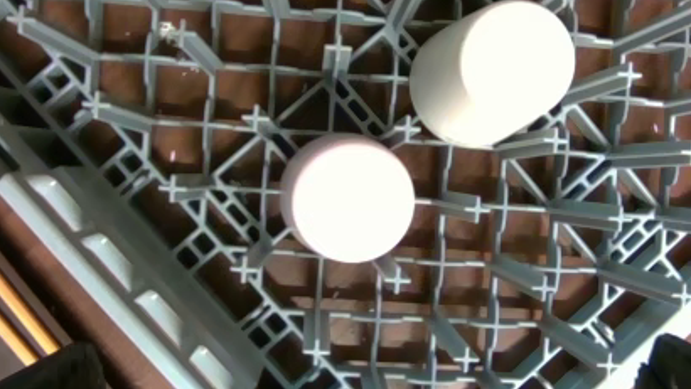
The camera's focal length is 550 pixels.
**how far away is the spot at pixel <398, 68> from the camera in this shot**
34.3 cm.

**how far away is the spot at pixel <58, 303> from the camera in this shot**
35.5 cm.

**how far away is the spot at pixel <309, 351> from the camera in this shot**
33.0 cm.

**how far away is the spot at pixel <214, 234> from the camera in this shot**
34.1 cm.

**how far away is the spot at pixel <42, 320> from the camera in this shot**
34.7 cm.

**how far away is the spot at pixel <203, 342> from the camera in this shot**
29.5 cm.

